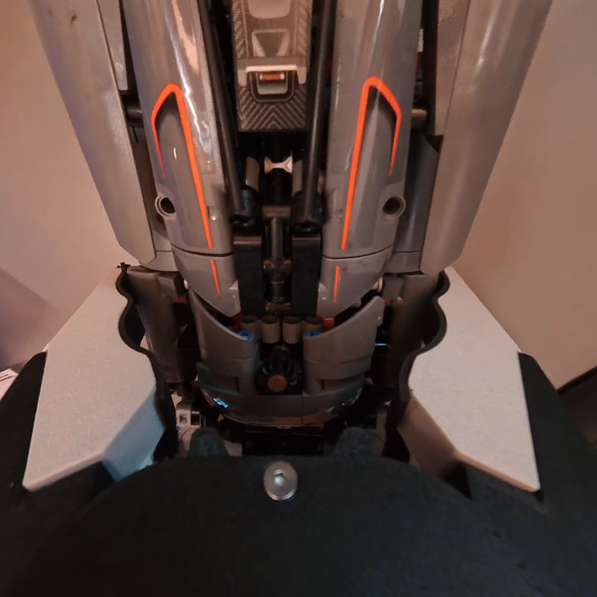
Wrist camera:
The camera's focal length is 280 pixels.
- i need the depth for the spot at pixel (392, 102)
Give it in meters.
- 0.060 m
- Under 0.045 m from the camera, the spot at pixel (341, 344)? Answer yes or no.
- no
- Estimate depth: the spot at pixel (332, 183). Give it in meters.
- 0.069 m
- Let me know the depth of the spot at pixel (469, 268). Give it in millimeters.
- 162 mm
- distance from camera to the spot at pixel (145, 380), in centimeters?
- 7.0 cm
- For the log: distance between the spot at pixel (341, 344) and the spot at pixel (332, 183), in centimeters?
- 5.1 cm
